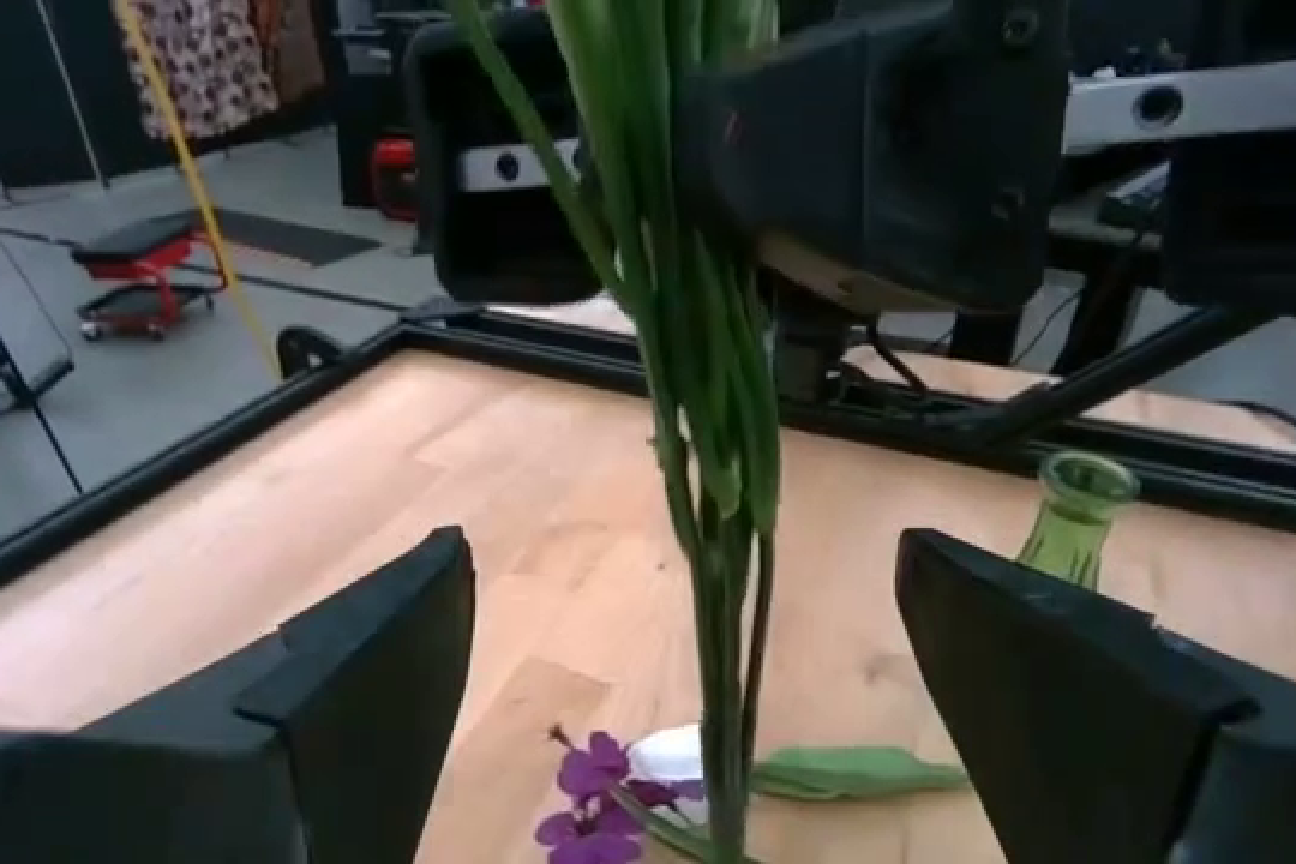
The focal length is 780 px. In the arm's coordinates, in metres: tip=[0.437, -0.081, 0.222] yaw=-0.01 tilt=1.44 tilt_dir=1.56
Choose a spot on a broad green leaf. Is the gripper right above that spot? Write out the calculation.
Broad green leaf: at (807, 771)
Spot straight below the gripper: below the image
Gap right in the image ≈ 0.072 m
Gap up in the image ≈ 0.126 m
Image right, in the arm's axes = (cos(yaw), sin(yaw)) = (cos(-0.01), sin(-0.01)) = (1.000, -0.010)
Image up, in the arm's axes = (-sin(yaw), cos(yaw)) = (0.010, 1.000)
Move = gap right × image right + gap up × image up = 0.072 × (1.000, -0.010) + 0.126 × (0.010, 1.000) = (0.073, 0.125) m
Goal = tip + move = (0.437, -0.081) + (0.073, 0.125) = (0.510, 0.044) m
Distance to move = √(0.073² + 0.125²) = 0.145 m
Lined up (within 0.02 m)? 0.145 ≥ 0.02, so no
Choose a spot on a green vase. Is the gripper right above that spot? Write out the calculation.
Green vase: at (1090, 483)
Spot straight below the gripper: below the image
Gap right in the image ≈ 0.185 m
Gap up in the image ≈ 0.184 m
Image right, in the arm's axes = (cos(yaw), sin(yaw)) = (cos(-0.01), sin(-0.01)) = (1.000, -0.010)
Image up, in the arm's axes = (-sin(yaw), cos(yaw)) = (0.010, 1.000)
Move = gap right × image right + gap up × image up = 0.185 × (1.000, -0.010) + 0.184 × (0.010, 1.000) = (0.187, 0.182) m
Goal = tip + move = (0.437, -0.081) + (0.187, 0.182) = (0.624, 0.101) m
Distance to move = √(0.187² + 0.182²) = 0.261 m
Lined up (within 0.02 m)? 0.261 ≥ 0.02, so no
